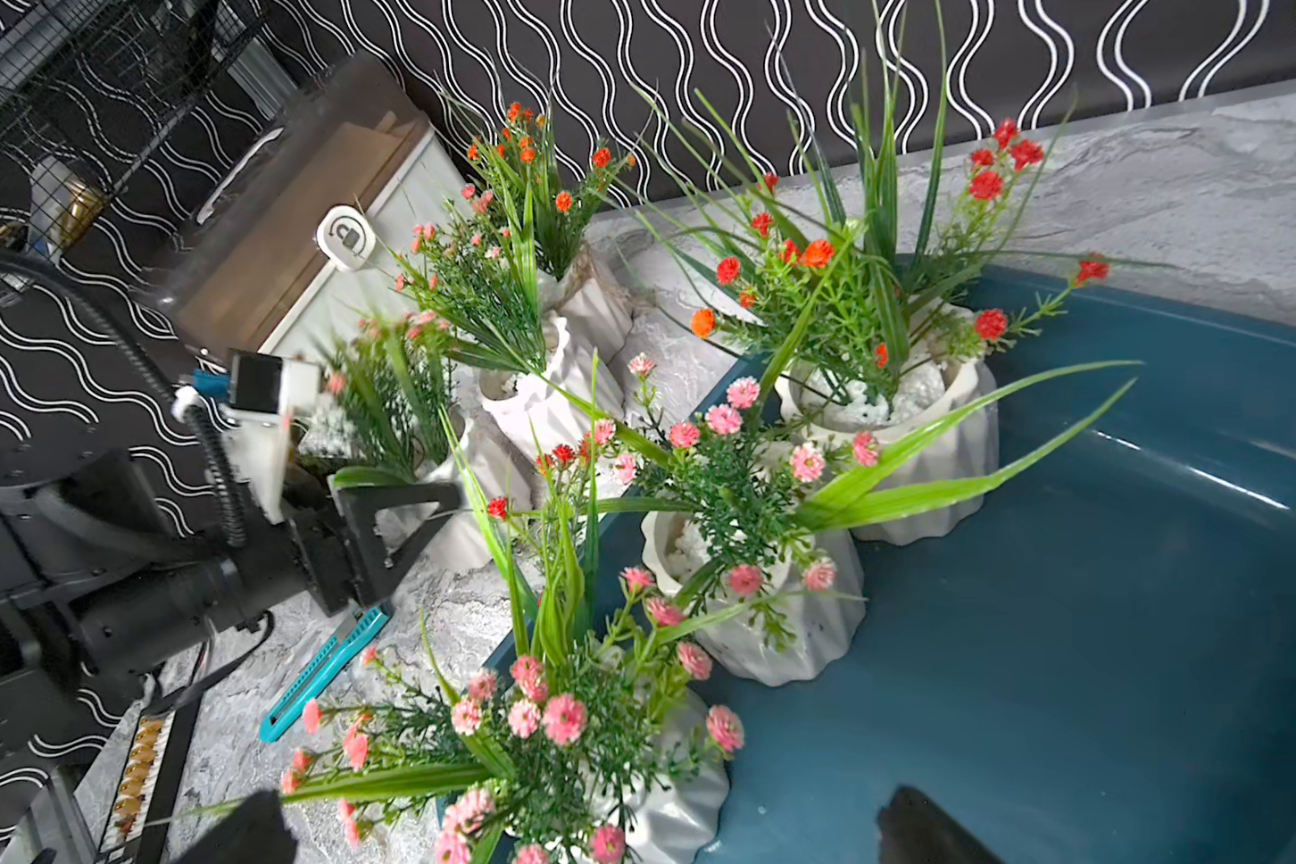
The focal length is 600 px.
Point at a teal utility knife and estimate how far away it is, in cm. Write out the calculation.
Location: (285, 710)
Endpoints: (260, 735), (384, 603)
Size in pixels = sqrt((384 - 260)^2 + (735 - 603)^2) = 181 px
Real size ≈ 14.3 cm
Depth = focal length * real size / size in pixels = 600 * 14.3 / 181 = 47.4 cm
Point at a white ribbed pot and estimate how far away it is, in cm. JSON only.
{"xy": [671, 815], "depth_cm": 26.1}
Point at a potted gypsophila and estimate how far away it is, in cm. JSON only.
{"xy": [576, 755], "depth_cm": 18.5}
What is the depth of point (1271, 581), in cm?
22.7
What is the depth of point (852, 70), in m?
0.442
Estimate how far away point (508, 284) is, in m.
0.438
